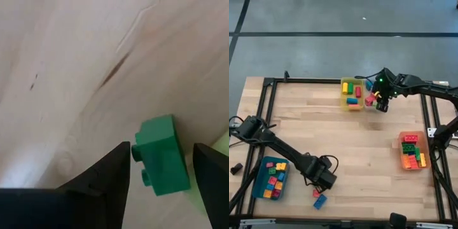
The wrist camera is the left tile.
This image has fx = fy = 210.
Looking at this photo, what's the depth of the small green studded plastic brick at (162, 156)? Approx. 101 millimeters.
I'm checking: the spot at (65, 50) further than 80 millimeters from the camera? Yep.
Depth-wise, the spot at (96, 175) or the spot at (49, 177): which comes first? The spot at (96, 175).
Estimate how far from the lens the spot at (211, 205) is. Approx. 79 millimeters.
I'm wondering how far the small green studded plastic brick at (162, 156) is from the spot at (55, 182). Approx. 93 millimeters.
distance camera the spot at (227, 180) Approx. 66 millimeters.
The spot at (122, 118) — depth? Approx. 131 millimeters.
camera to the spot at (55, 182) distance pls Approx. 159 millimeters.
